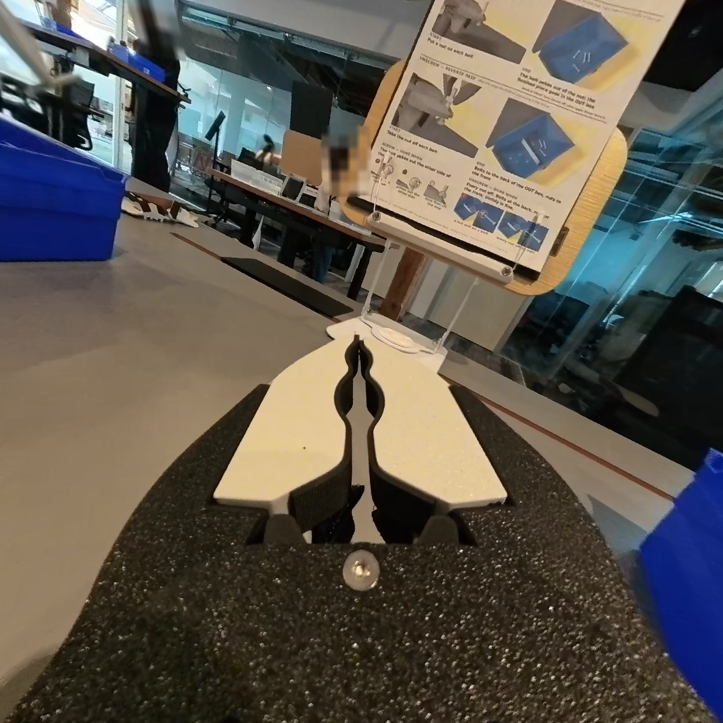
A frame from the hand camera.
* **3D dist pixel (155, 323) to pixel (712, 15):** 4022 millimeters
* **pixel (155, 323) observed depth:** 296 millimeters
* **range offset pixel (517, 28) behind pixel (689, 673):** 227 millimeters
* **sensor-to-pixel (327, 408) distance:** 86 millimeters
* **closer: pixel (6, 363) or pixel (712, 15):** pixel (6, 363)
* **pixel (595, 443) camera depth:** 450 millimeters
